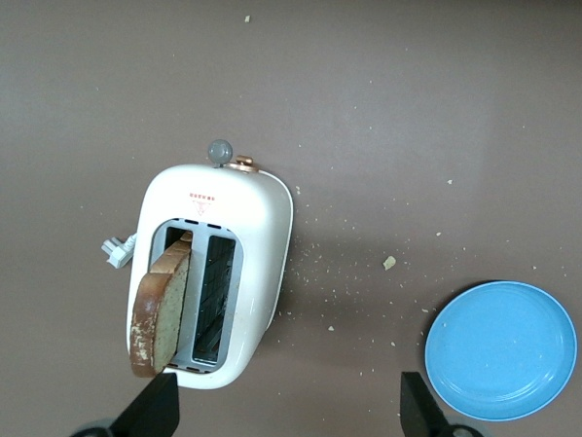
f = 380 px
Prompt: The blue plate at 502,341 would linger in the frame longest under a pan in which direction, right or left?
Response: right

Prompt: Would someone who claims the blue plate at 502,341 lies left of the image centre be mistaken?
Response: yes

